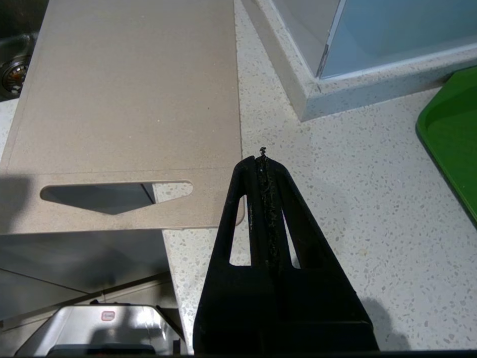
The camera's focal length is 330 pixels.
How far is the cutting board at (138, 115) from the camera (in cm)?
38.6
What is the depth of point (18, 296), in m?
0.83
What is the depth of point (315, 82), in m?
0.34
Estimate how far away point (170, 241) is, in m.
0.30
